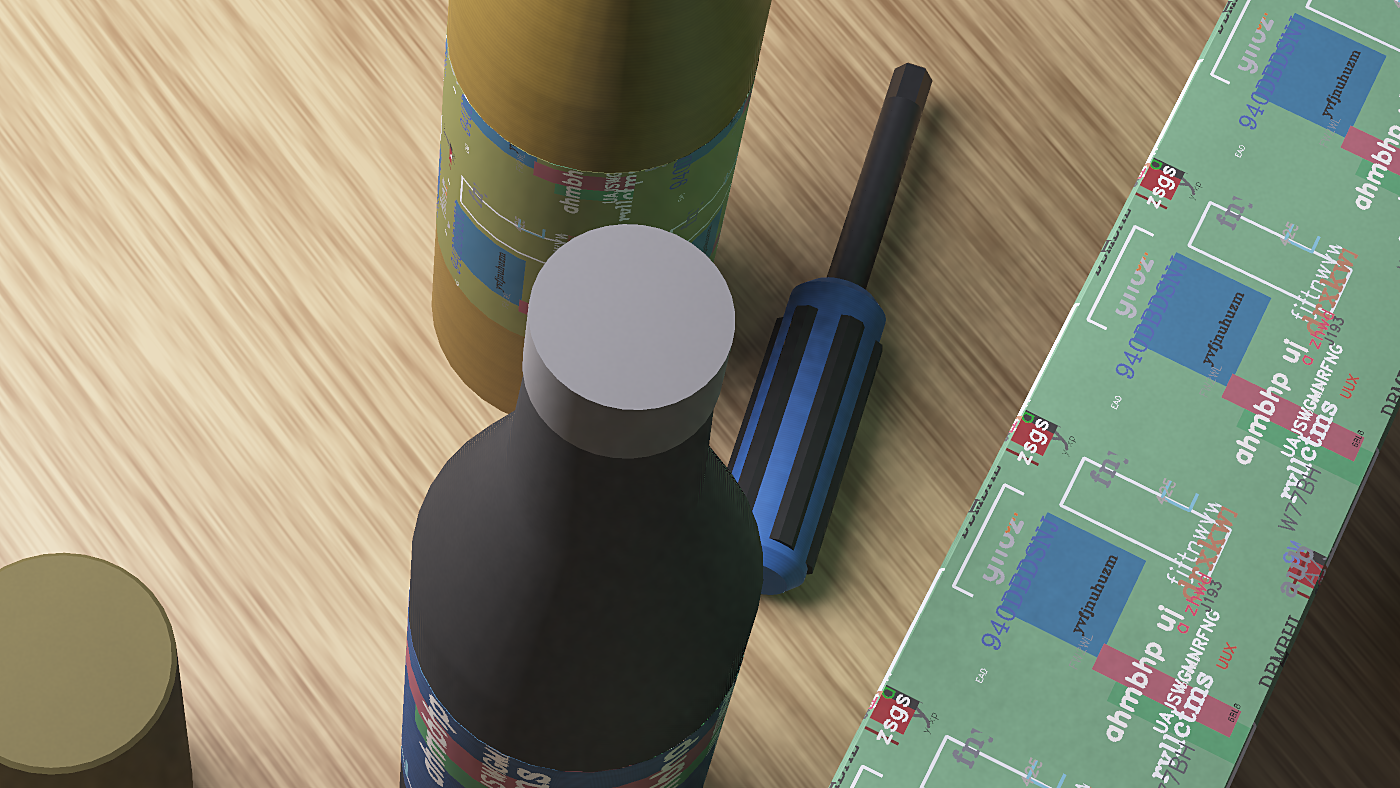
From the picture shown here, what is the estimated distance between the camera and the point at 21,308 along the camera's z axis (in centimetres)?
72.0

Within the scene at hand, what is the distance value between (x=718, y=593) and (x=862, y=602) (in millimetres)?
174

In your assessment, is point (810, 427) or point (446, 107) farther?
point (810, 427)

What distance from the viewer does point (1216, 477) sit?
1.700 feet

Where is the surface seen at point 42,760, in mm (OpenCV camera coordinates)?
(-119, 67, 598)

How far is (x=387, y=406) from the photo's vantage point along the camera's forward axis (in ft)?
2.36

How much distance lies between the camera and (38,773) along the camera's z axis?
598 millimetres

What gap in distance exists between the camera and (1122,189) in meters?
0.76

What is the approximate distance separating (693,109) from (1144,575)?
14.3 cm

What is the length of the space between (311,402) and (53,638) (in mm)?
123

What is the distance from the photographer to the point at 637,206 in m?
0.63

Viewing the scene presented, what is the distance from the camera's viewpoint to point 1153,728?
1.637 ft

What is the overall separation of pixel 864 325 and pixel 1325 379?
20.0 centimetres

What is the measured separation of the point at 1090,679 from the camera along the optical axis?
0.50m

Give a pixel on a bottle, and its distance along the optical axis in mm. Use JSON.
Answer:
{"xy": [588, 543], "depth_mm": 512}

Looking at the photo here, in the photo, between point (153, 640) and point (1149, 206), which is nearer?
point (1149, 206)

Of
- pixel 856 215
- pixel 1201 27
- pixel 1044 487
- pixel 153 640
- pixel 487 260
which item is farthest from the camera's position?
pixel 1201 27

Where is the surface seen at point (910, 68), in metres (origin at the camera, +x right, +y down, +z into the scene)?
(0.048, -0.074, 0.751)
